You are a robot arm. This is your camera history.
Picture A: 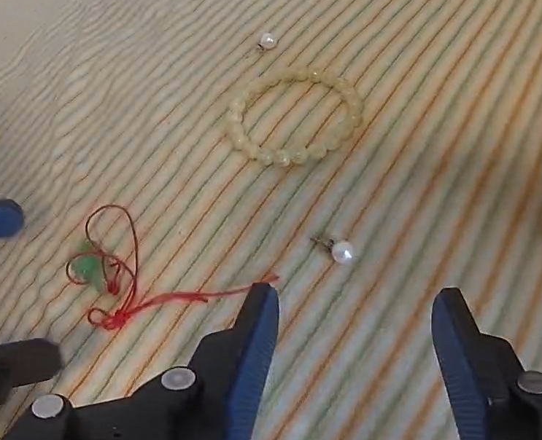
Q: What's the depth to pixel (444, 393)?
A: 13.3 centimetres
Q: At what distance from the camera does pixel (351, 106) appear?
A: 19.2 centimetres
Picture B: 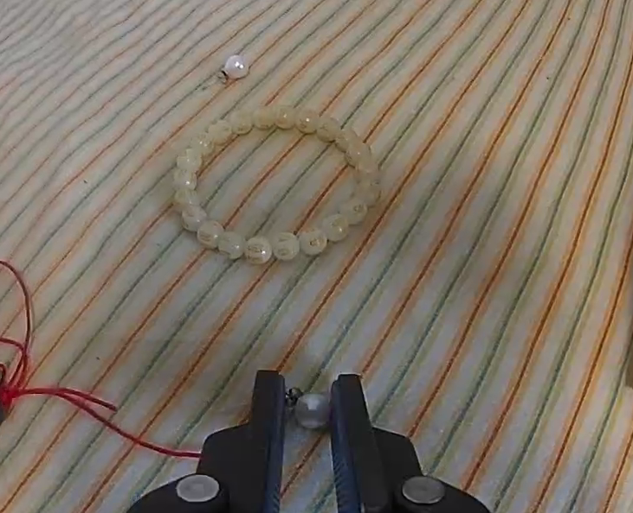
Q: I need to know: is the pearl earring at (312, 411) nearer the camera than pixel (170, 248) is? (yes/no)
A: yes
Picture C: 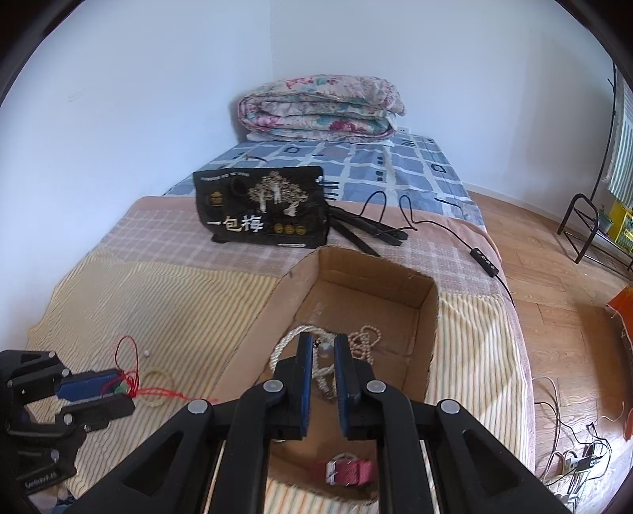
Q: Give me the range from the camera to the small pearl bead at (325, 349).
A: 27.3 centimetres
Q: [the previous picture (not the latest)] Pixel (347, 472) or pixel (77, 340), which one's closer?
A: pixel (347, 472)
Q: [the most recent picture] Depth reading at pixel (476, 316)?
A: 29.6 centimetres
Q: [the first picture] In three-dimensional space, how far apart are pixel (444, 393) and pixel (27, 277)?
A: 18.6 centimetres
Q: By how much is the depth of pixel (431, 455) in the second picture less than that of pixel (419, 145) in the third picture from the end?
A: 5.9 centimetres
